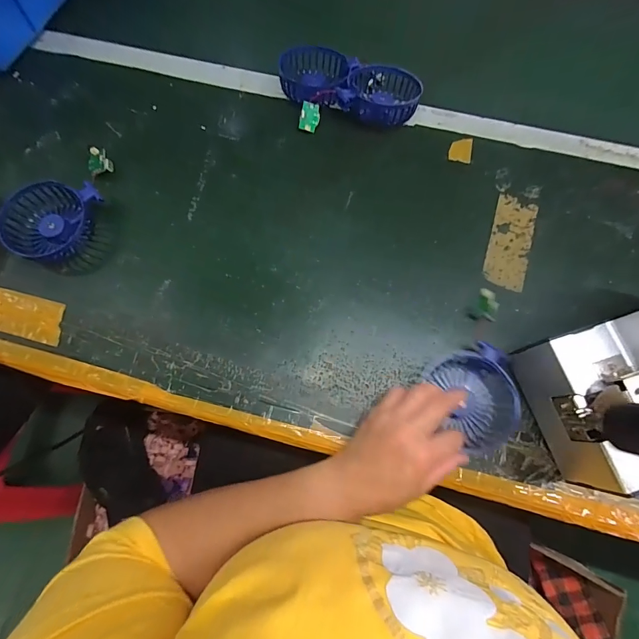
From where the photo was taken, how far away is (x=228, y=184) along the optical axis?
1.437 feet

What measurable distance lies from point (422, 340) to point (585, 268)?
19.7 cm

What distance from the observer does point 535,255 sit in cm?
40.6

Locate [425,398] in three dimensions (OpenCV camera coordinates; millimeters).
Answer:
(93, 69, 323)

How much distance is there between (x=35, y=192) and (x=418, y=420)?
46.5 centimetres

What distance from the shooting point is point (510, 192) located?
16.85 inches

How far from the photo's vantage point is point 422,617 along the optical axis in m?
0.227

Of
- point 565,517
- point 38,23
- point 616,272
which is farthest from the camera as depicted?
point 38,23

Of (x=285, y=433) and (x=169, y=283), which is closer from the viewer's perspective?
(x=285, y=433)

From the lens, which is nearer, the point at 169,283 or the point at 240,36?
the point at 169,283

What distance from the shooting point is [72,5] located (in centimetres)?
61.5

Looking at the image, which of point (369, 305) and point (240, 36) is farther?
point (240, 36)

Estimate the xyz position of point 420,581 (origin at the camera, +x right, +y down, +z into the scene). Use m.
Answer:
(0.067, 0.172, 0.243)

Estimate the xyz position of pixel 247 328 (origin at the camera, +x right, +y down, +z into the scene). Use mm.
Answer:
(-77, 10, 393)

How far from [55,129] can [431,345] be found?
517 millimetres

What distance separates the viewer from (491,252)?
410 mm

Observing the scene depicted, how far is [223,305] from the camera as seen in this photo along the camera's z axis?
1.304 feet

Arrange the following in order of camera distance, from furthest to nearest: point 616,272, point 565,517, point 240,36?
point 240,36
point 616,272
point 565,517

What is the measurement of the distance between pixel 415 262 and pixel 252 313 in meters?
0.188

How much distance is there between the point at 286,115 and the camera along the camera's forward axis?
0.460m

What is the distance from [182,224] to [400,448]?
332 mm

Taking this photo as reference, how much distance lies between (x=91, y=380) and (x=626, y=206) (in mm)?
609

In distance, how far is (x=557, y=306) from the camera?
0.392 m
